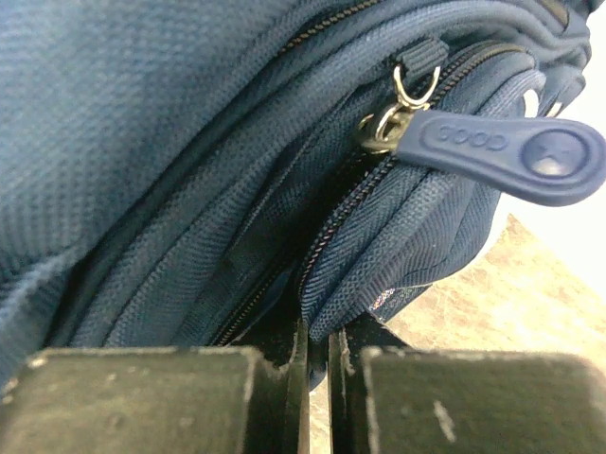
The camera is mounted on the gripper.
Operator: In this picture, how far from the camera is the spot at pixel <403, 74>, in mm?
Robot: 95 millimetres.
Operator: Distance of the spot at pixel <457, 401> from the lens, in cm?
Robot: I'd estimate 3.1 centimetres.
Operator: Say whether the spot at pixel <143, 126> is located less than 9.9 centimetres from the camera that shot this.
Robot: yes
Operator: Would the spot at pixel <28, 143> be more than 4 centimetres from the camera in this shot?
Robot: yes
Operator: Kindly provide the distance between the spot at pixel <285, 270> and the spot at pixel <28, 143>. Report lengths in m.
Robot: Somewhere around 0.060 metres.
